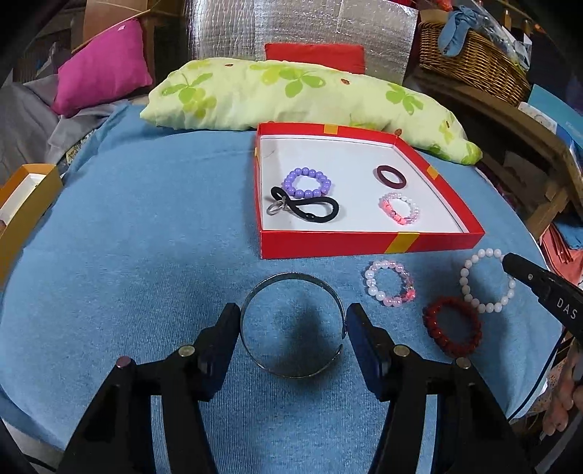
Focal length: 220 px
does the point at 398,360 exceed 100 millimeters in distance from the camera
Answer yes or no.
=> No.
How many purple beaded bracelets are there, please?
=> Just one.
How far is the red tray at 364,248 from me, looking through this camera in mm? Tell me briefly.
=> 186 millimeters, roughly.
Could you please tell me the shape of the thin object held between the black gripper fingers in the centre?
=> It is a circular ring.
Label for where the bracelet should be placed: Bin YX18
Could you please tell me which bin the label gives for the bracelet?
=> Bin YX18.
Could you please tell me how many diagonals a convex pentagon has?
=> A convex pentagon has five diagonals.
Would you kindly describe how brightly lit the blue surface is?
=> The blue surface is clearly and fairly evenly lit.
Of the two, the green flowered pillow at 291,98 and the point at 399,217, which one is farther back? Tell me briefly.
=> The green flowered pillow at 291,98 is the farther one.
